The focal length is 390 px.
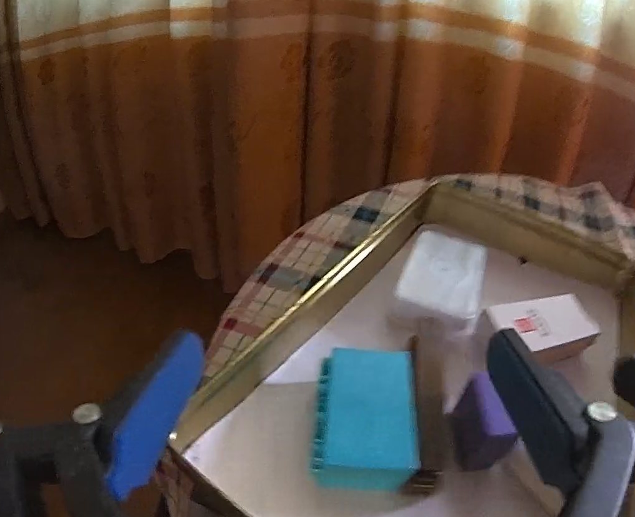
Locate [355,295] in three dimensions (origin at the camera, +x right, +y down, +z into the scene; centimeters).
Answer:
(2.6, 2.5, 25.5)

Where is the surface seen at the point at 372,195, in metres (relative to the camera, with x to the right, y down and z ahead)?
(0.054, -0.062, 0.371)

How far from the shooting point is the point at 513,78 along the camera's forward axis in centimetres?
53.3

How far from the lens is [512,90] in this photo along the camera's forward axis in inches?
21.49

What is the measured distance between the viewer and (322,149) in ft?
2.449

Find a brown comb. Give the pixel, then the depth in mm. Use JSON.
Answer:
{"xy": [425, 400], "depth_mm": 168}

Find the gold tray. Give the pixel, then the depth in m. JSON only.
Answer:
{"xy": [304, 306], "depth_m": 0.198}

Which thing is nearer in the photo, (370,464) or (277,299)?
(370,464)

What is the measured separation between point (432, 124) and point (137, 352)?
0.895 metres

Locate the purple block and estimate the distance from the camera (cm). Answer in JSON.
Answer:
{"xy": [482, 423], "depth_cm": 14.5}

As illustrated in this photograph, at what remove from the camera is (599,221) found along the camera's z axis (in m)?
0.355

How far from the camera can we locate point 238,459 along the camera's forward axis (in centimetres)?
15.8

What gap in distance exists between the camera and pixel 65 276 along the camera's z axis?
3.592 ft

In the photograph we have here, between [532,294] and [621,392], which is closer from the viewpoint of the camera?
[621,392]

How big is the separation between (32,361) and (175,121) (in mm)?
794

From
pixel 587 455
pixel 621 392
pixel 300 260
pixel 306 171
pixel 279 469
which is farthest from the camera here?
pixel 306 171

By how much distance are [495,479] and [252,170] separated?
65.7cm

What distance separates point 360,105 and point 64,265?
44.31 inches

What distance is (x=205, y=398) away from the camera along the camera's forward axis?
0.150 meters

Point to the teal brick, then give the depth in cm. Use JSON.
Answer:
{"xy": [364, 416], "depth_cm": 15.4}

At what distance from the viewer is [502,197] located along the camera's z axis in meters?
0.381
